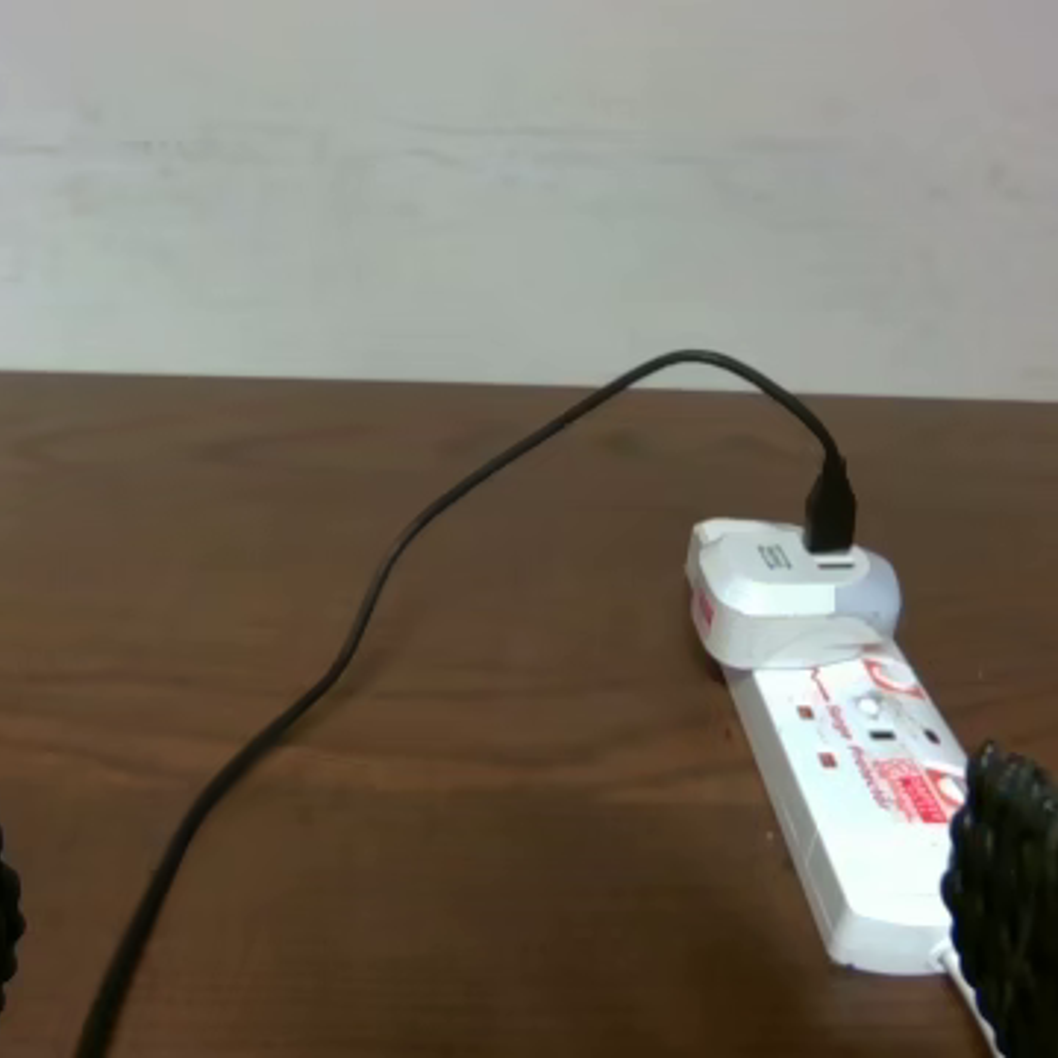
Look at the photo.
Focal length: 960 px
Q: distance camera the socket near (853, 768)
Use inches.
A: Its depth is about 11.8 inches.
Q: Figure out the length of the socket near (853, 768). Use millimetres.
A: About 160 millimetres, I think.
